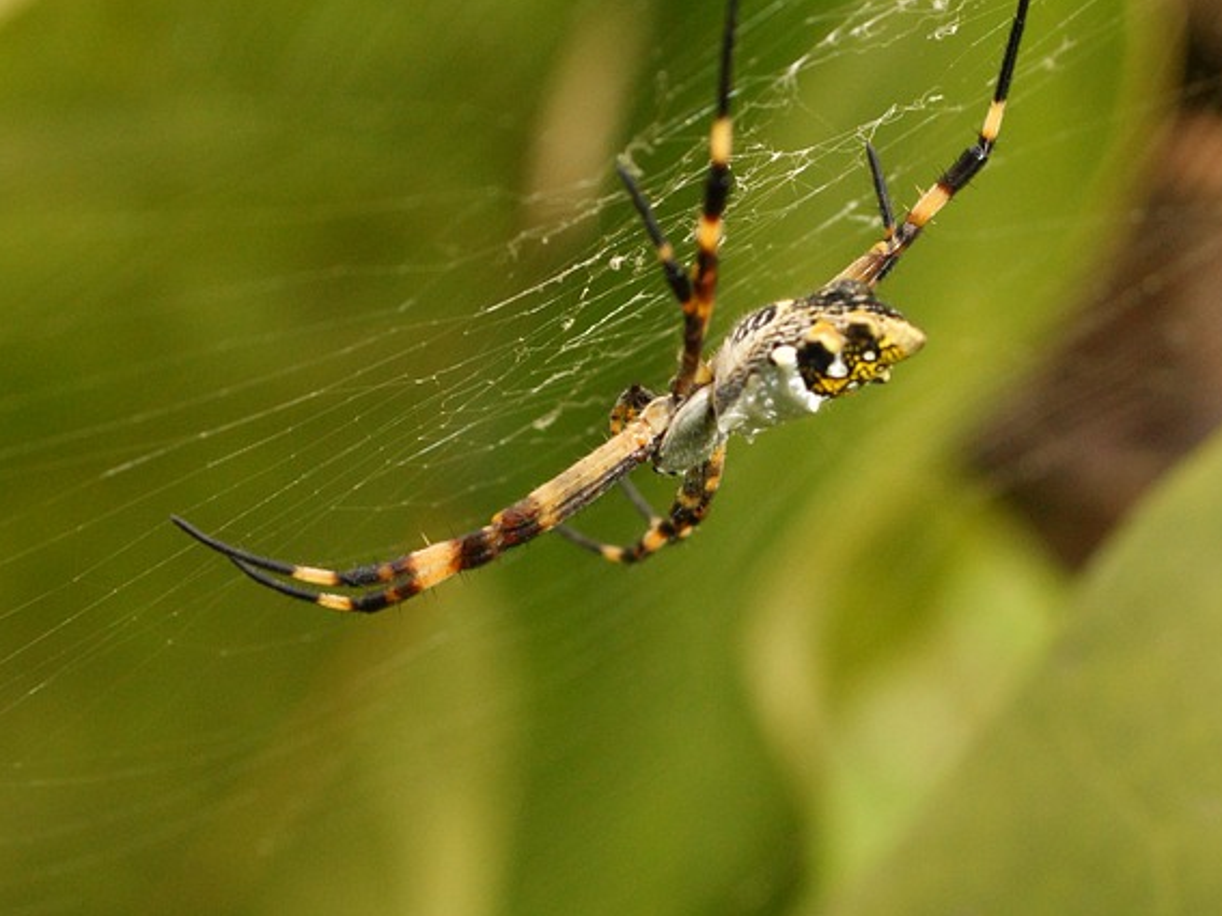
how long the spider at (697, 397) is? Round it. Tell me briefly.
Looks like 4 cm.

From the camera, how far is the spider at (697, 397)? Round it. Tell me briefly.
Estimated at 16 cm.

